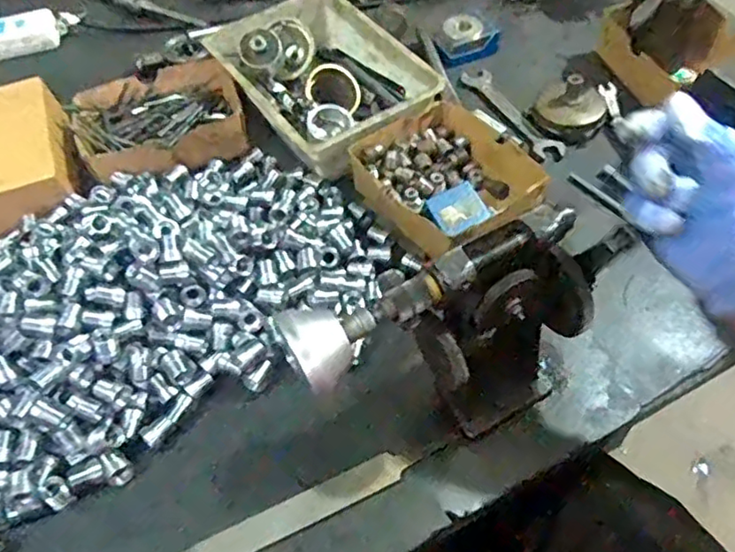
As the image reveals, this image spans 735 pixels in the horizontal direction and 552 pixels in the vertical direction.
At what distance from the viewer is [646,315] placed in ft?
1.781

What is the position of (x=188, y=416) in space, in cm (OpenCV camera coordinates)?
(-14.3, 11.3, 50.2)

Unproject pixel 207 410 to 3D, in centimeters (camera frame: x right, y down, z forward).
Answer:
(-12.9, 10.9, 50.7)

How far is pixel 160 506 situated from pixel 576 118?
556 mm

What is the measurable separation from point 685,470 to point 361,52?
889 millimetres

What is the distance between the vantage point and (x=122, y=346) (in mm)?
509

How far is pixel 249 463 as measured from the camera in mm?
490

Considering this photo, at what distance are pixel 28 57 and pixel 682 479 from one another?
3.993 ft

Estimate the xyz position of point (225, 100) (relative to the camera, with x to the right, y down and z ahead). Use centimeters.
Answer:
(-16.4, -20.5, 73.5)

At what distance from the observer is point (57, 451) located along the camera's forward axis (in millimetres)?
476

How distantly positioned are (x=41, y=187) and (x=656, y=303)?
59.8cm

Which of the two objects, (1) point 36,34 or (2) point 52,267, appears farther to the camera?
(1) point 36,34

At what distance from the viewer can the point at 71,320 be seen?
50.0 centimetres

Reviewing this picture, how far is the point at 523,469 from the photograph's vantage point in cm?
47.0

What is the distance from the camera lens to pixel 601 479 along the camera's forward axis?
1.847 ft

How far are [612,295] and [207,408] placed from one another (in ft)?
1.201

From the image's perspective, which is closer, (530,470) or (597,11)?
(530,470)

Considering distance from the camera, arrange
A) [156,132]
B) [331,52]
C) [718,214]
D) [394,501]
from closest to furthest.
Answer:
[718,214] → [394,501] → [156,132] → [331,52]

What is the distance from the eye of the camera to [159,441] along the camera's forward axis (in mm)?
489

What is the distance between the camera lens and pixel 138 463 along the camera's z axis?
47.9 cm

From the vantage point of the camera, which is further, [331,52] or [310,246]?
[331,52]

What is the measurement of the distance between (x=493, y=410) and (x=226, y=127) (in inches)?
16.23

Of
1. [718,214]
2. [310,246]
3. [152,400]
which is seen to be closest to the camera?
[718,214]
